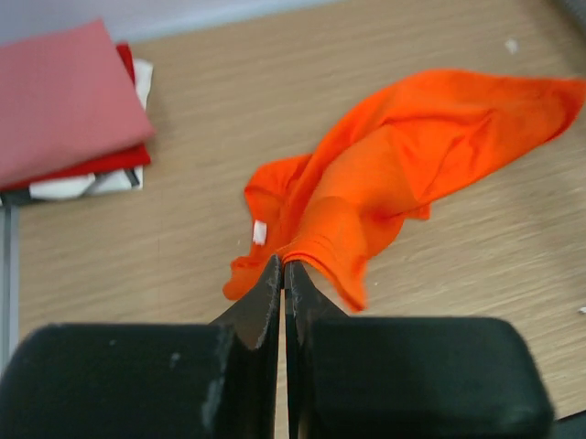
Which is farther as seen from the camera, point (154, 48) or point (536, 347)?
point (154, 48)

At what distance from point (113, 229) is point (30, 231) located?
0.366 feet

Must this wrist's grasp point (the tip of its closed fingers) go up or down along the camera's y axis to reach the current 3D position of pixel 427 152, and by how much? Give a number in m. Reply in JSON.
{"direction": "up", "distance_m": 0.109}

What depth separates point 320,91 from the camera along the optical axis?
0.559 metres

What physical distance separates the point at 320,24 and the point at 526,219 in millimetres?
453

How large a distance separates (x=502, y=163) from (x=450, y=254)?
0.156 metres

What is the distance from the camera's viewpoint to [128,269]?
0.453 metres

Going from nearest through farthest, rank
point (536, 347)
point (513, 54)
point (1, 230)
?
point (536, 347) → point (1, 230) → point (513, 54)

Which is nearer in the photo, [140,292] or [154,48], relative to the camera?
[140,292]

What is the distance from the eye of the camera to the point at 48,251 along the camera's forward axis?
1.520 feet

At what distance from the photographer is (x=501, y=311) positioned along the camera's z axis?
0.430 metres

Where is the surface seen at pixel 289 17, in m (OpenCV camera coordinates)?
(-0.007, -0.356, 0.624)

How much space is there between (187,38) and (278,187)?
0.337m

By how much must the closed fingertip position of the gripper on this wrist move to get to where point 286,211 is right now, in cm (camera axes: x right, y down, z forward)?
(-0.7, -3.1, 31.0)

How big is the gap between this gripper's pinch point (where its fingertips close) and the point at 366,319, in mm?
115

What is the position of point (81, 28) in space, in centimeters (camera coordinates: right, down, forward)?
(-29.5, -26.7, 49.2)

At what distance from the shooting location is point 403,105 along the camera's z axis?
0.485 meters

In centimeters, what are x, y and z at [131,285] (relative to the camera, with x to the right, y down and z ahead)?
(-20.2, 8.0, 44.5)

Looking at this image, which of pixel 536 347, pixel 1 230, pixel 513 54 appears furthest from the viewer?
pixel 513 54

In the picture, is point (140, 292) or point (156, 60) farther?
point (156, 60)

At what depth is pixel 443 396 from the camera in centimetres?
3.0

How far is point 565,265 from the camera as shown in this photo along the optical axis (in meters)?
0.451

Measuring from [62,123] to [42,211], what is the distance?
0.129 m

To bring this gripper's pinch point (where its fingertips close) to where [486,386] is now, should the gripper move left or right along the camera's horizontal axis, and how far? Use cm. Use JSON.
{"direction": "right", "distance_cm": 2.0}

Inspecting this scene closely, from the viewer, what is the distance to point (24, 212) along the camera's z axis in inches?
19.09

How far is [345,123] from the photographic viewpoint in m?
0.493

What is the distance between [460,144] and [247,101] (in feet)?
1.032
